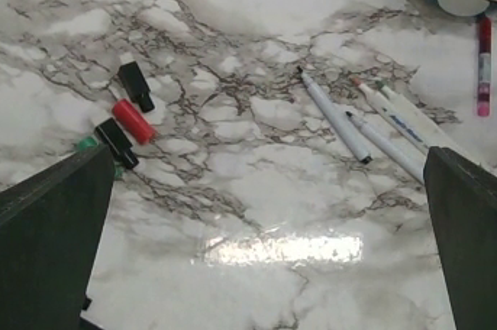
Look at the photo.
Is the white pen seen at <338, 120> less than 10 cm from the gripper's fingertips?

Nope.

